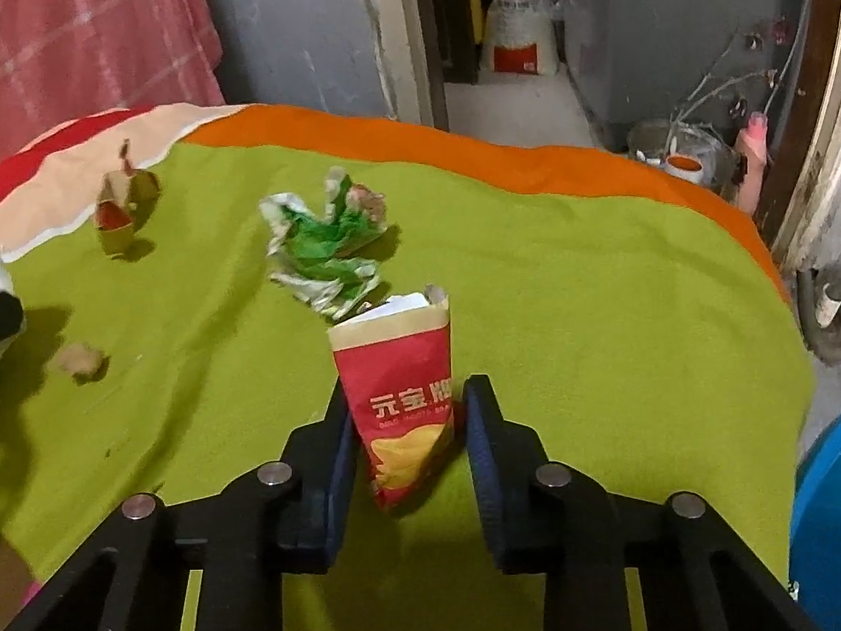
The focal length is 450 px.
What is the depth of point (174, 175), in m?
0.220
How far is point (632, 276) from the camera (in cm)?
15.3
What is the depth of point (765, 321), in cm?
13.6
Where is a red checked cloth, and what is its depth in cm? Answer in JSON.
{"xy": [68, 7], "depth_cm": 28.2}
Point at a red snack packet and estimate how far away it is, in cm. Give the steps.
Location: (392, 353)
Edge pixels: (352, 413), (450, 383)
Size in the image = sqrt((450 - 352)^2 + (413 - 383)^2) = 102 px
Real size ≈ 2.2 cm
Distance = focal length * real size / size in the image = 450 * 2.2 / 102 = 9.7 cm
